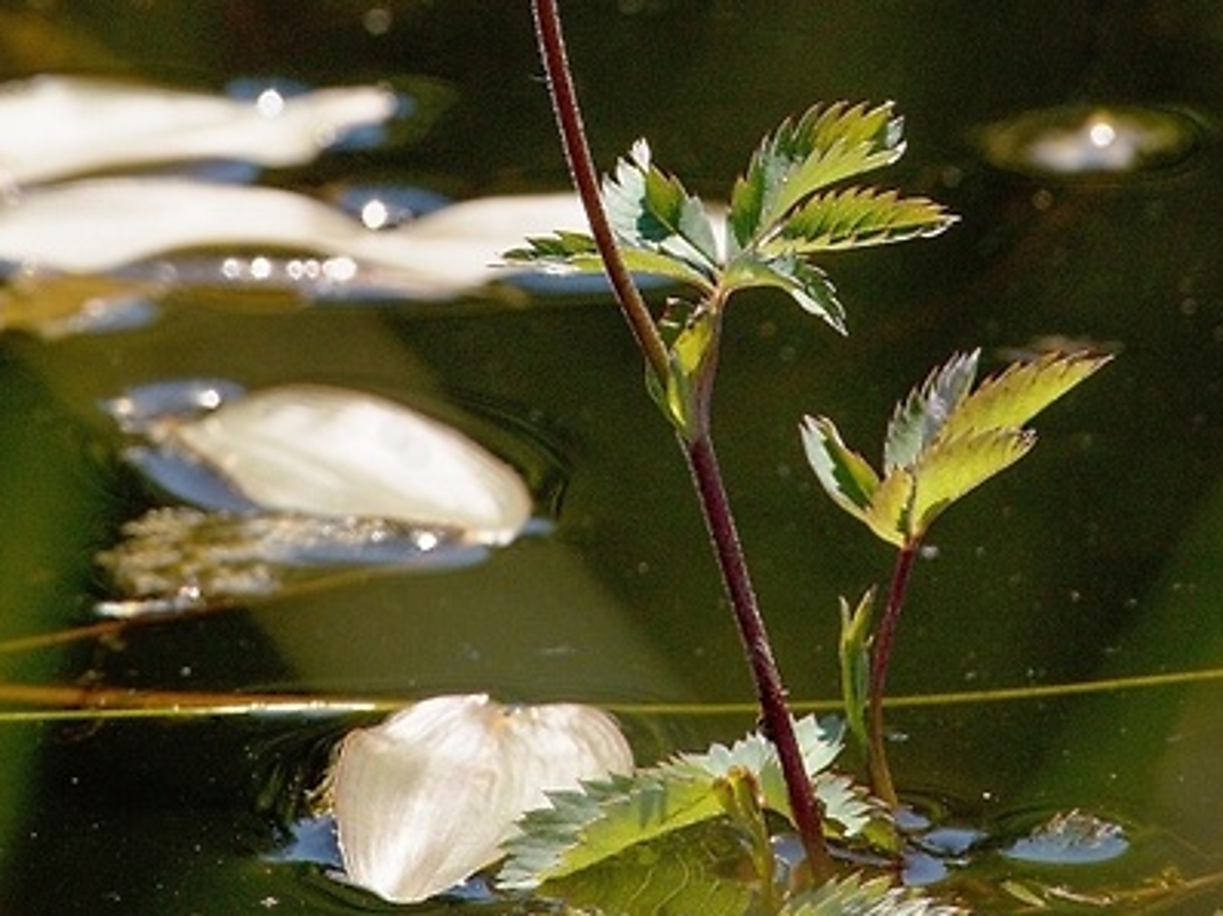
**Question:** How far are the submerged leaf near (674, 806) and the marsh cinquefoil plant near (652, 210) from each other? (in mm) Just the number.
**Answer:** 88

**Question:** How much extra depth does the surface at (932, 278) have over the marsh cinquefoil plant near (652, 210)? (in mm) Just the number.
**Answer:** 195

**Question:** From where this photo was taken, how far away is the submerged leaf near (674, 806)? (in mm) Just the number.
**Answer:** 638

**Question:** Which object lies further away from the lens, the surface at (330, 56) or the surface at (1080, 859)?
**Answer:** surface at (330, 56)

